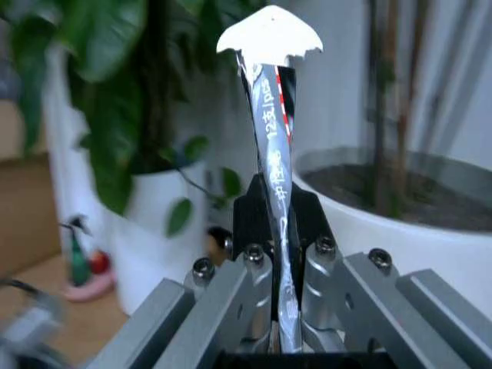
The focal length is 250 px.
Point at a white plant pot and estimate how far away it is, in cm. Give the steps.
Position in the image: (147, 257)
Opposite edges: (111, 248), (204, 233)
Apparent size = sqrt((204 - 111)^2 + (248 - 233)^2) = 94 px
Actual size: about 32.0 cm
Distance = focal length * actual size / apparent size = 250 * 32.0 / 94 = 85.1 cm
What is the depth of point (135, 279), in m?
0.84
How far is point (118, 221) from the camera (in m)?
0.79
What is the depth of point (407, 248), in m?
0.29
